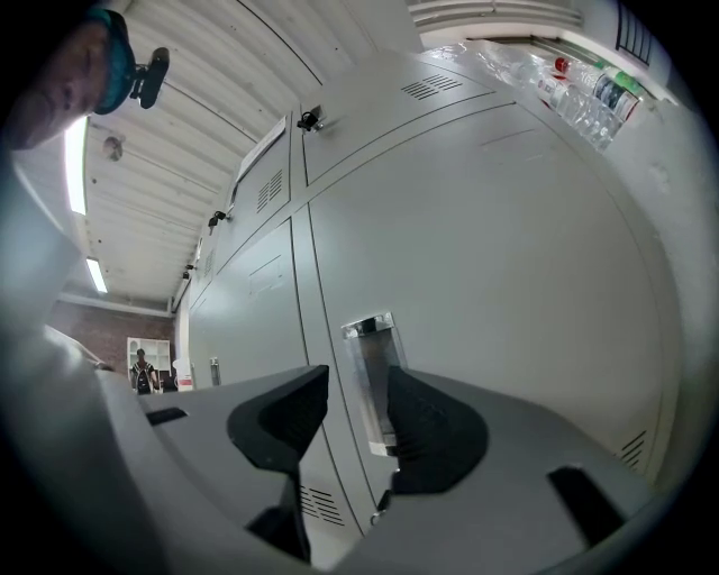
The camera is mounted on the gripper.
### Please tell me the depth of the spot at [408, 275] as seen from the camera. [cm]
11.5cm

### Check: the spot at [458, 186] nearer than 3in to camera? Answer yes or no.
no

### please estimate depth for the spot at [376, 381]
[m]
0.110m

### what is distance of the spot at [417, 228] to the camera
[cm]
11.8cm

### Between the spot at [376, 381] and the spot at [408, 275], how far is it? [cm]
7.8cm

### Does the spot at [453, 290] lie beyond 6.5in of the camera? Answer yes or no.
no

